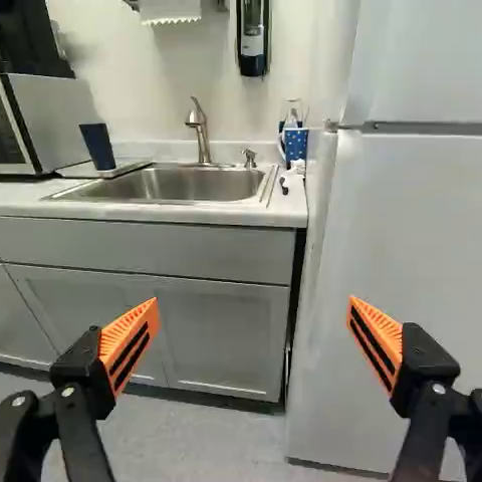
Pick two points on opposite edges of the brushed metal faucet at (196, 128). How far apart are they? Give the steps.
True size ~ 26.4 cm
Endpoints: (192, 96), (201, 163)
Apparent size = sqrt((201 - 192)**2 + (163 - 96)**2) = 68 px
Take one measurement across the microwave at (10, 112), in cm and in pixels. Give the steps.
True size ~ 30.4 cm
Endpoints: (10, 73), (10, 174)
Apparent size = 174 - 73 = 101 px
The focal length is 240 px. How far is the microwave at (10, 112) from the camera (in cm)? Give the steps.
Distance from the camera = focal length * true size / apparent size = 240 * 30.4 / 101 = 72.2 cm
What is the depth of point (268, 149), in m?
1.011
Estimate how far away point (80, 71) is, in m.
0.987
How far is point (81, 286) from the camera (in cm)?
74.5
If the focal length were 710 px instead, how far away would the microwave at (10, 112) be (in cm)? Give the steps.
Distance from the camera = focal length * true size / apparent size = 710 * 30.4 / 101 = 213.7 cm
